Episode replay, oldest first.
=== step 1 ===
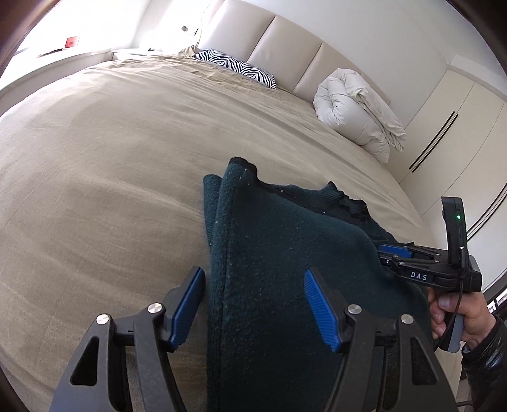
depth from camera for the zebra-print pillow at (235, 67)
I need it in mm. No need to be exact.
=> 993
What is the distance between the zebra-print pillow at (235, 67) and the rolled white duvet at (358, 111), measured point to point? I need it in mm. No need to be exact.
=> 841
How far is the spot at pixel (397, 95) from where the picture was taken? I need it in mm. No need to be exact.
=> 1375
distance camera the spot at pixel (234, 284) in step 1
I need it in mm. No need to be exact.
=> 110
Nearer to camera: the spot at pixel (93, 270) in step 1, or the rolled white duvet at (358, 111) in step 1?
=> spot at pixel (93, 270) in step 1
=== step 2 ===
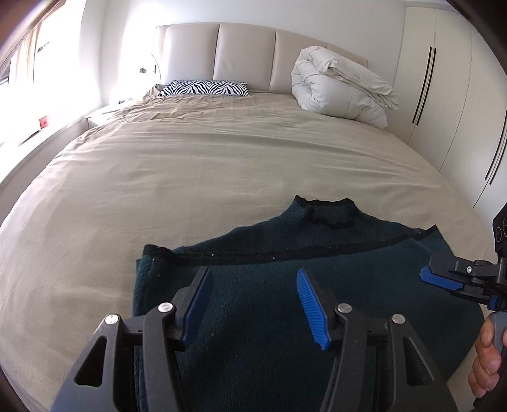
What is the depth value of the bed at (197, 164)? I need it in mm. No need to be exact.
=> 338
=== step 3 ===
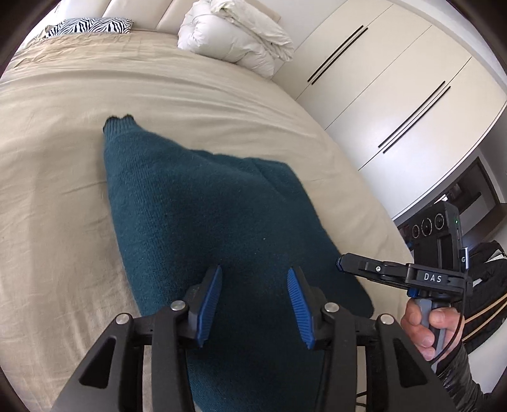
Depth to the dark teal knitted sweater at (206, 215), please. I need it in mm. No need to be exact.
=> 141
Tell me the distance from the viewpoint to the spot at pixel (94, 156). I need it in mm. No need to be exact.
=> 150
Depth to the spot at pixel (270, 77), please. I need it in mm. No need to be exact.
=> 1028
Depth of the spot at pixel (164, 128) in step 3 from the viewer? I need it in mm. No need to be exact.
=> 237
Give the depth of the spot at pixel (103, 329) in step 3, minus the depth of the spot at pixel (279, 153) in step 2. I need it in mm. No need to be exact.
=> -340
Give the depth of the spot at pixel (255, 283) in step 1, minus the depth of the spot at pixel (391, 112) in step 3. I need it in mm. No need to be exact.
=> -1028
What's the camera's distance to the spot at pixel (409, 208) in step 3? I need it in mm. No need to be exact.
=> 1192
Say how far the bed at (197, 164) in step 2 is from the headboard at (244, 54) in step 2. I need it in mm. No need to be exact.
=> 1418
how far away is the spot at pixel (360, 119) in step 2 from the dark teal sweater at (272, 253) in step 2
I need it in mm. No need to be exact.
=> 1218
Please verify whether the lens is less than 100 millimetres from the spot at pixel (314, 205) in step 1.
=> No
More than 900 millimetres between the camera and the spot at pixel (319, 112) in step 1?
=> Yes
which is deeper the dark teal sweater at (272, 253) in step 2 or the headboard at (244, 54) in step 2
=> headboard
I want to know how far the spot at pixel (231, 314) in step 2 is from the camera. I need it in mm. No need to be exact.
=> 141
